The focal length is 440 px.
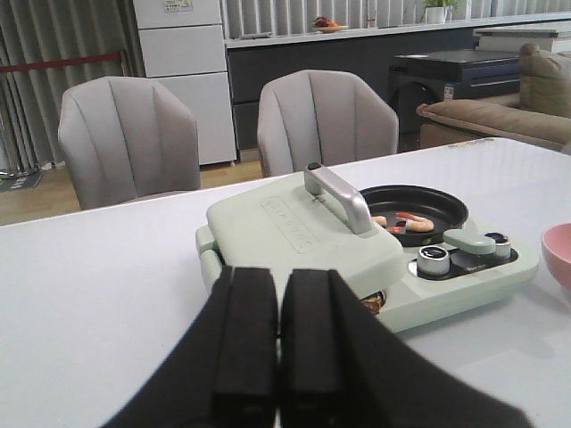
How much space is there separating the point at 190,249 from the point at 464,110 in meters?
1.50

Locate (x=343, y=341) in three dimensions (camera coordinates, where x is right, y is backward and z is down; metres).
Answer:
(0.011, -0.085, 0.028)

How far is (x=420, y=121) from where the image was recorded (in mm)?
2047

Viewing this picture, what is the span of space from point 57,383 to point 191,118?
134.5 cm

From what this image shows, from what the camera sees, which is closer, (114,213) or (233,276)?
(233,276)

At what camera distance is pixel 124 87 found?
1.70m

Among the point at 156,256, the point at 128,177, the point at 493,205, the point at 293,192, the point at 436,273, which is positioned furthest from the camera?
the point at 128,177

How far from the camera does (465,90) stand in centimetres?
210.6

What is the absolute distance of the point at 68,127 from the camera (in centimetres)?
151.3

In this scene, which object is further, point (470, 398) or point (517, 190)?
point (517, 190)

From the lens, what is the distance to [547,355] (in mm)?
440

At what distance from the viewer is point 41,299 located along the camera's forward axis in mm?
594

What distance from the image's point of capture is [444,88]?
84.08 inches

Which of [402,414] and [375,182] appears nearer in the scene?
[402,414]

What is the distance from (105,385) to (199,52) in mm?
3077

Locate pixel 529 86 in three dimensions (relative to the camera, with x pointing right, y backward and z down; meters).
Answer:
(1.021, -1.853, -0.450)

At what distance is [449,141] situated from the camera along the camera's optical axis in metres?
1.86

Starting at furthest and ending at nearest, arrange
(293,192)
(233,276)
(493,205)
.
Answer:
(493,205) > (293,192) > (233,276)

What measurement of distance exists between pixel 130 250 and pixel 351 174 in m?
0.49

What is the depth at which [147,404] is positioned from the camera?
6.4 centimetres

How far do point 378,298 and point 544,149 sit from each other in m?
0.84

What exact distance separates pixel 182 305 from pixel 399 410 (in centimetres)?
53.0

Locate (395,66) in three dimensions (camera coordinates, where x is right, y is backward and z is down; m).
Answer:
(0.624, -2.508, -0.729)
